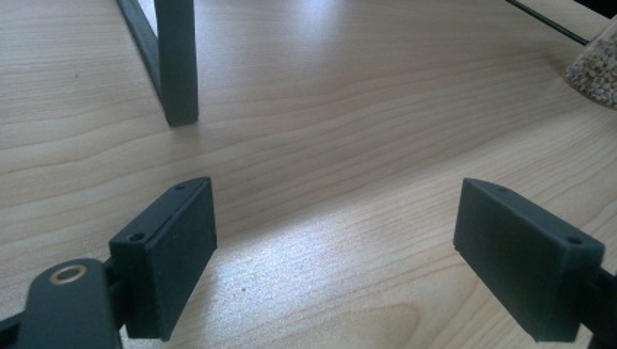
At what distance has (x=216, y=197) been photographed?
131mm

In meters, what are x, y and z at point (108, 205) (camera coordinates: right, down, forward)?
(-0.076, 0.012, 0.119)

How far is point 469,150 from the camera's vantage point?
0.187 meters

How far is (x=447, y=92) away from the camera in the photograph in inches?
8.88

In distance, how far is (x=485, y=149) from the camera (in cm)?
19.2

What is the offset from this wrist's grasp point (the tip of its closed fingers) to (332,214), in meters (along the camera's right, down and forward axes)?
(0.001, 0.010, 0.025)

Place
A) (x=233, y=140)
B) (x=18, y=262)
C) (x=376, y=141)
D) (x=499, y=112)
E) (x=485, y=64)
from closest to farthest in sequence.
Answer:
(x=18, y=262)
(x=233, y=140)
(x=376, y=141)
(x=499, y=112)
(x=485, y=64)

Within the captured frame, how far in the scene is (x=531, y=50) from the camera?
0.315 metres

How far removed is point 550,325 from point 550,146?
0.191 meters

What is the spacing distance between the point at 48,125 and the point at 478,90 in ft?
0.868

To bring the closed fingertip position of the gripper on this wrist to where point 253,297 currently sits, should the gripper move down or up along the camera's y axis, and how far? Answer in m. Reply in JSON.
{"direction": "down", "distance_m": 0.035}

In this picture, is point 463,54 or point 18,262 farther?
point 463,54

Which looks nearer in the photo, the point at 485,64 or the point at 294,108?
the point at 294,108

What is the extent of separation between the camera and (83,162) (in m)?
0.128

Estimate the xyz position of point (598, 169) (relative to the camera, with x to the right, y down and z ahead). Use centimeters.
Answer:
(18.9, -0.3, 20.4)

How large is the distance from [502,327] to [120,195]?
0.516 ft

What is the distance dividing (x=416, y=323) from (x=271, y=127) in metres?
0.110

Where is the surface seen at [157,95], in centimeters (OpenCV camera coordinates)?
(-7.7, -4.1, 16.1)

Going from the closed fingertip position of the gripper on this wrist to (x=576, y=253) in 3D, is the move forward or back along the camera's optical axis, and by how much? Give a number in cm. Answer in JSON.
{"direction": "back", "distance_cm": 5.4}

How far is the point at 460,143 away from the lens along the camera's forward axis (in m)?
0.190

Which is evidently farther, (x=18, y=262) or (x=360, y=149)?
(x=360, y=149)

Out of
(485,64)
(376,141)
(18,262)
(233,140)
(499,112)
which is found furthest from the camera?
(485,64)

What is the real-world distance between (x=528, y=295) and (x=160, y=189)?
0.125 metres

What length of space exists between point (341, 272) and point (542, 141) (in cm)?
18.0

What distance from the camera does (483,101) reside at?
0.229 m

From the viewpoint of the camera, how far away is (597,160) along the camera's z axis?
0.210 meters

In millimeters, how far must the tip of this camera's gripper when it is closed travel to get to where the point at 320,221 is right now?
25
